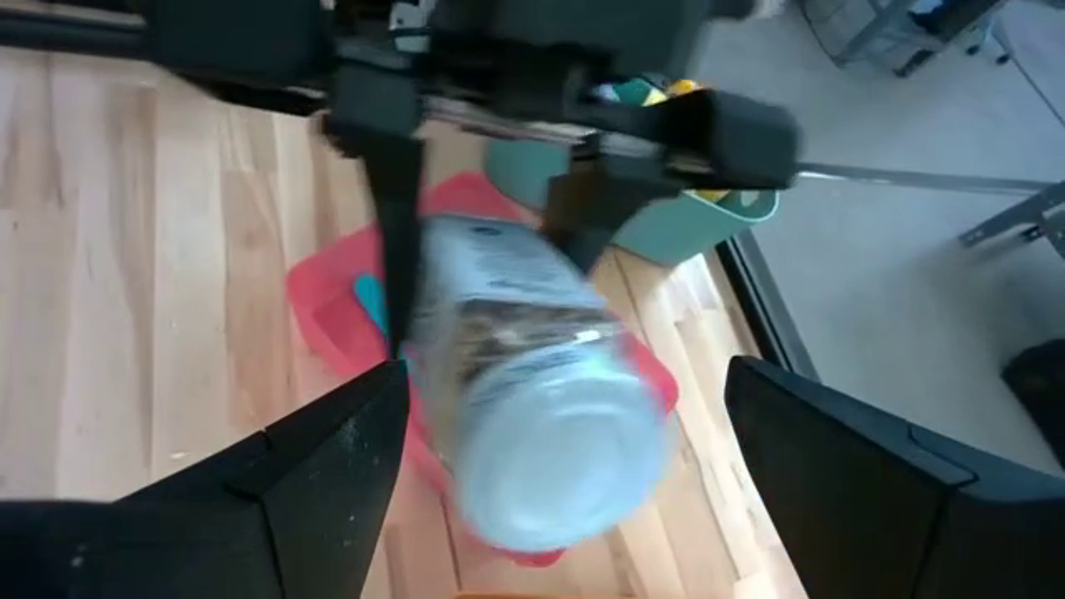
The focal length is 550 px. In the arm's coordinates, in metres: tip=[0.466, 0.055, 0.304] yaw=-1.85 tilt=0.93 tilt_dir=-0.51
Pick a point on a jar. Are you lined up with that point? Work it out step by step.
Jar: at (533, 435)
Where the gripper would land, going straight down: (587, 392)
Offset right in the image ≈ -0.009 m
Offset up in the image ≈ -0.008 m
Image right, in the arm's axes = (cos(yaw), sin(yaw)) = (cos(-1.85), sin(-1.85)) = (-0.276, -0.961)
Image up, in the arm's axes = (-sin(yaw), cos(yaw)) = (0.961, -0.276)
Move = offset right × image right + offset up × image up = -0.009 × (-0.276, -0.961) + (-0.008) × (0.961, -0.276) = (-0.005, 0.011) m
Target = tip + move = (0.466, 0.055) + (-0.005, 0.011) = (0.461, 0.066) m
Distance to move = √((-0.005)² + 0.011²) = 0.012 m
Lined up (within 0.02 m)? 0.012 < 0.02, so yes
